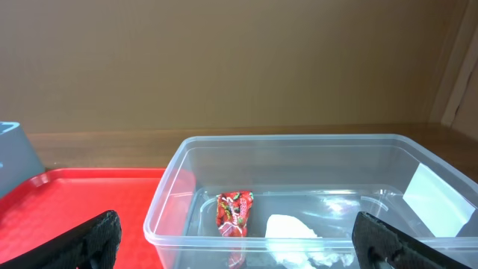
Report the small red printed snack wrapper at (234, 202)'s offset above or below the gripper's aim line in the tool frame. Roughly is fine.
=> down: 17 cm
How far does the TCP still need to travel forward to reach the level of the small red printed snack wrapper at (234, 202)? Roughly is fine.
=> 21 cm
